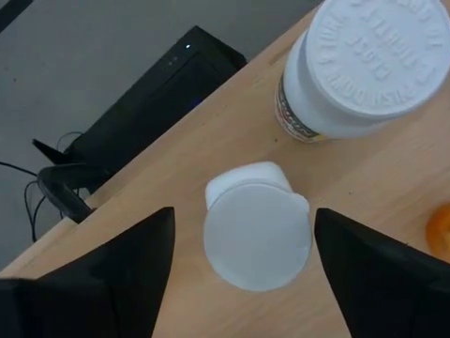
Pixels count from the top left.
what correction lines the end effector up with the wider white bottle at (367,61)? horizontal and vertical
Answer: Shift it 0.034 m right and 0.056 m up.
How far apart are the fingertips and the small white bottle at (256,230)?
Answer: The fingertips are 0.006 m from the small white bottle at (256,230).
